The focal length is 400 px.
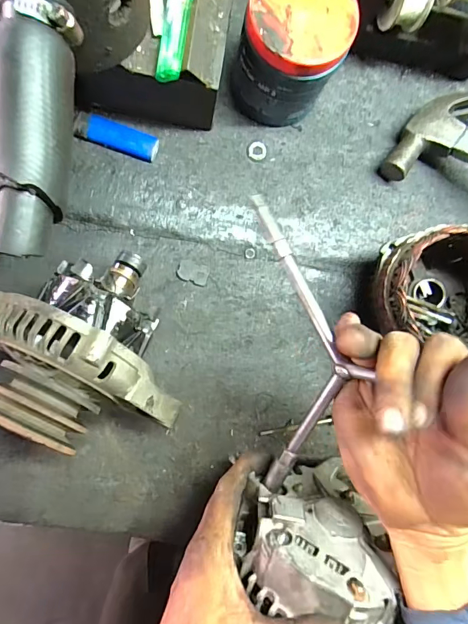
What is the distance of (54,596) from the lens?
1.13m

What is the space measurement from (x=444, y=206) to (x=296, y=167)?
6.72 inches

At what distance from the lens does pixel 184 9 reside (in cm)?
31.1

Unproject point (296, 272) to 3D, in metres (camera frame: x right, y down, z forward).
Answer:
(0.042, -0.027, 0.269)

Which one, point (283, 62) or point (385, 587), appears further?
point (283, 62)

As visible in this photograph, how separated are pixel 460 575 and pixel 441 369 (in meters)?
0.12

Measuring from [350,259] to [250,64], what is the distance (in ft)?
0.69

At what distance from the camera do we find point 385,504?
9.40 inches

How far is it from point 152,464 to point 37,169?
313mm

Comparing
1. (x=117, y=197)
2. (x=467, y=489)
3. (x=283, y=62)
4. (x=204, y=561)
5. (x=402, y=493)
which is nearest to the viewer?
(x=467, y=489)

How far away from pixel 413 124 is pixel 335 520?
381 millimetres

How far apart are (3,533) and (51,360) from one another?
3.837 feet

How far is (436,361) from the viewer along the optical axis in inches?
8.39

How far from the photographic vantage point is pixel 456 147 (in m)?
0.40

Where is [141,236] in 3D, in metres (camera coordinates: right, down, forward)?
(-0.091, -0.075, 0.393)

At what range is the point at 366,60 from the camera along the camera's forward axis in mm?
434

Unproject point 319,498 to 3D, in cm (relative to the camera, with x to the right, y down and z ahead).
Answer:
(6.5, 14.2, 31.3)

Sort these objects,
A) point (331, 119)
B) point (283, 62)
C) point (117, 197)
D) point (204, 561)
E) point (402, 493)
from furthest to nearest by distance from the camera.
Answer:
point (331, 119), point (117, 197), point (283, 62), point (204, 561), point (402, 493)

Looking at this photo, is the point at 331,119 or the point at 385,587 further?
the point at 331,119

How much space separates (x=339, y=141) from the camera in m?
0.42

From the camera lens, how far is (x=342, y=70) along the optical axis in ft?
1.41

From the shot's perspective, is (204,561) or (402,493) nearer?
(402,493)

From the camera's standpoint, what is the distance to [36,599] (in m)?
1.13
